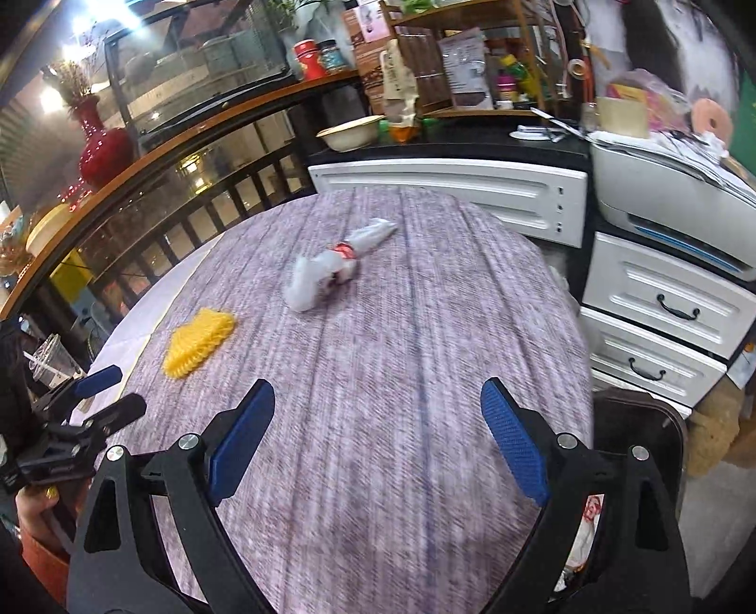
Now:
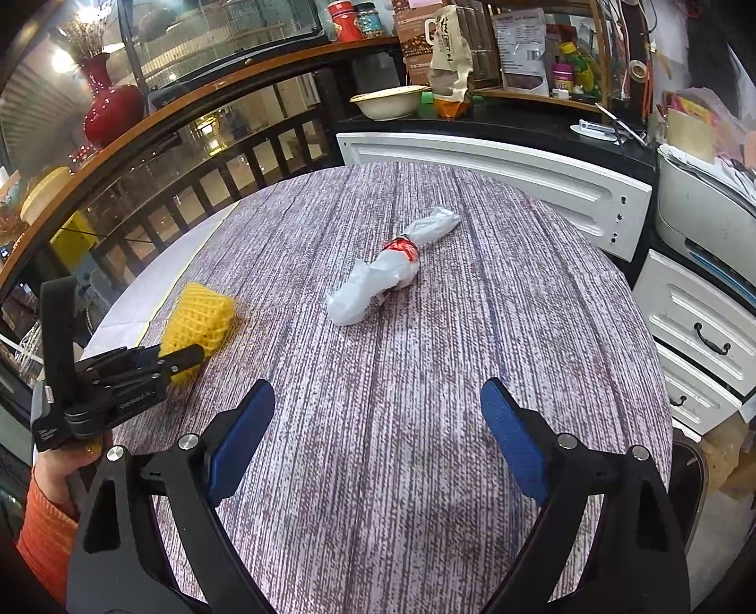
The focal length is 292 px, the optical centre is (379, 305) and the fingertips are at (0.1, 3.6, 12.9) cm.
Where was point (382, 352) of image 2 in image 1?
[326, 326]
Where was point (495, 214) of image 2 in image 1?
[427, 218]
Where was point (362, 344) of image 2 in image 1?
[312, 323]
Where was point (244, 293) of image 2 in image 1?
[228, 301]
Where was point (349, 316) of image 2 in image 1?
[303, 303]
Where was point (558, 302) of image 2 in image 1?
[469, 276]
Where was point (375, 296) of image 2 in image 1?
[322, 289]
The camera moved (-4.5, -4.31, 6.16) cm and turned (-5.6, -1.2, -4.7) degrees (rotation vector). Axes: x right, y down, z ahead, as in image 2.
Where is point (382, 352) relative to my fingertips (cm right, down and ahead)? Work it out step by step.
Same point in image 1: (326, 326)
Lens distortion: small
Without the rotation = (326, 326) rotated by (5.6, 1.2, 4.7) degrees = (332, 293)
Disparity in y = 293 - 352 = -59 px
Pixels from centre = 293 - 305 = -12 px
Depth = (focal length · move down - pixels from centre · move ahead) / disparity = (292 · (-4.31) - (-12) · 6.16) / (-59) = (-1258.52 - (-73.92)) / (-59) = -1184.6 / (-59) = 20.1 cm
Right of the camera = (x - centre x) · depth / focal length = (382 - 379) · 20.1 / 292 = 0.2 cm
Down from the camera = (y - centre y) · depth / focal length = (352 - 305) · 20.1 / 292 = 3.2 cm
From the fingertips = (right, down, depth) - fingertips = (0.2, 3.2, 20.1) - (0.1, 3.6, 12.9) = (0.1, -0.4, 7.2) cm
Would closing now pinch that exact spot? no
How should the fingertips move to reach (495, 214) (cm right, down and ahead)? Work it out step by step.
Same point in image 1: (427, 218)
Lens distortion: too large to triangulate
Depth ≈ 28.6 cm
Right of the camera ≈ 12.5 cm
Down from the camera ≈ -9.8 cm
From the fingertips = (right, down, depth) - fingertips = (12.5, -9.8, 28.6) - (0.1, 3.6, 12.9) = (12.4, -13.4, 15.7) cm
Would closing now pinch that exact spot? no
